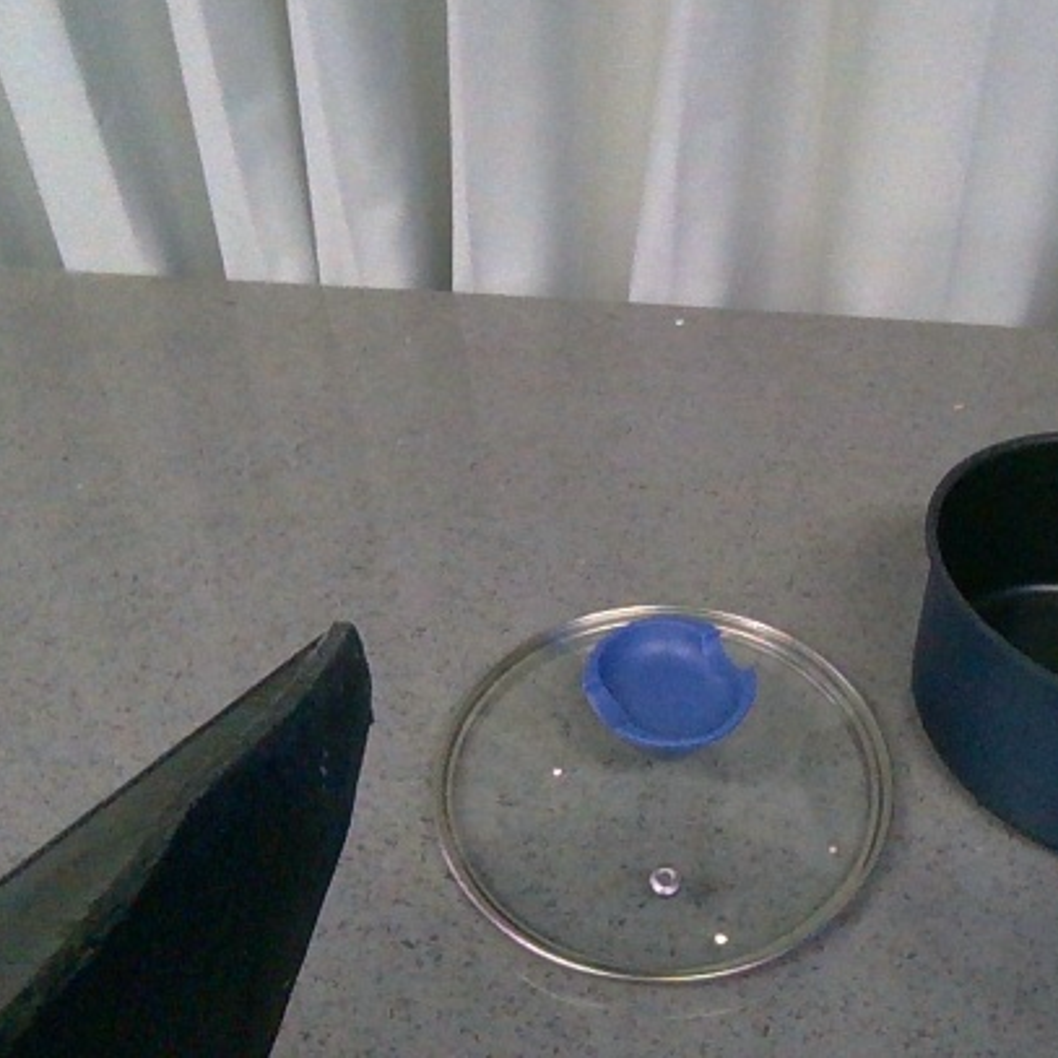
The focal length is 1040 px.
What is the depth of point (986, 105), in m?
0.65
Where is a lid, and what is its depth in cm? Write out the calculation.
Location: (632, 861)
Endpoints: (439, 781), (891, 807)
Size in pixels = sqrt((891 - 439)^2 + (807 - 781)^2) = 453 px
Real size ≈ 16.5 cm
Depth = focal length * real size / size in pixels = 1040 * 16.5 / 453 = 37.9 cm
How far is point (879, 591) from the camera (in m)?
0.48
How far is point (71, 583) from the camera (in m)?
0.48
